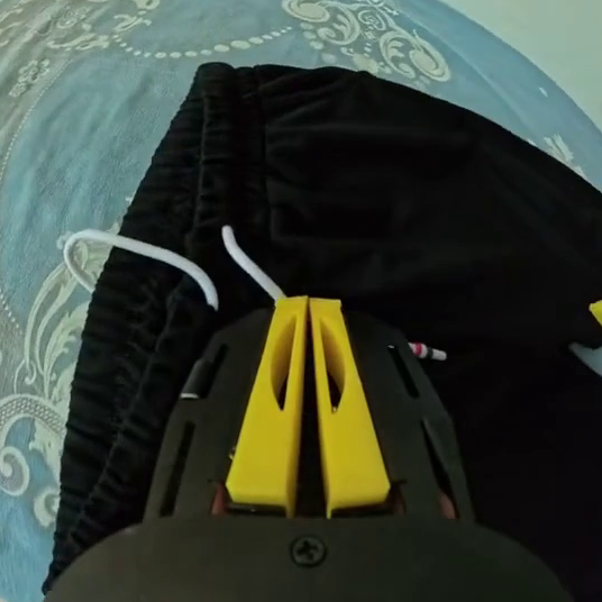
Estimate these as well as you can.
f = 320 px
### From this vantage point, how far off is point [320, 144], in millimetres? Number only.
298

### Would you say point [339, 76] is behind point [249, 231], depth-wise, from the camera's view? Write 1 for yes and 0 for no.
1

### Work out how far point [265, 192] is from the camera's viewpoint. I need it in millimetres. Number only.
270

### Determine whether point [189, 326] is positioned farther from the camera than point [149, 173]. Write 1 for yes and 0 for no.
0

### Give the 3D distance separating point [339, 76] and point [189, 326]. I need it in millimetres. Number only.
338

### i need the depth for point [197, 110]
I need it in millimetres. Number only.
271

### How far is point [320, 144] to point [249, 231], in millimetres? Number only.
126

